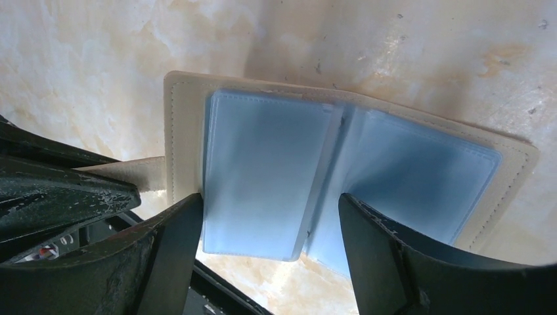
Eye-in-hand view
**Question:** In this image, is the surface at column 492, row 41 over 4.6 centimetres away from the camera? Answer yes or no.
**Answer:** Yes.

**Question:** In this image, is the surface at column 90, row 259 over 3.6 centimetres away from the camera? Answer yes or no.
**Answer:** Yes.

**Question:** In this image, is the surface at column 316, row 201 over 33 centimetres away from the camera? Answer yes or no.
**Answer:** No.

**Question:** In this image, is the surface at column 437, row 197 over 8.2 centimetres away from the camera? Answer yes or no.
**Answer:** Yes.

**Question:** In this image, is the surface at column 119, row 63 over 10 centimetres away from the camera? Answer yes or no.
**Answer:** Yes.

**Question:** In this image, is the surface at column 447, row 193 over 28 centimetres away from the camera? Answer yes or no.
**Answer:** No.

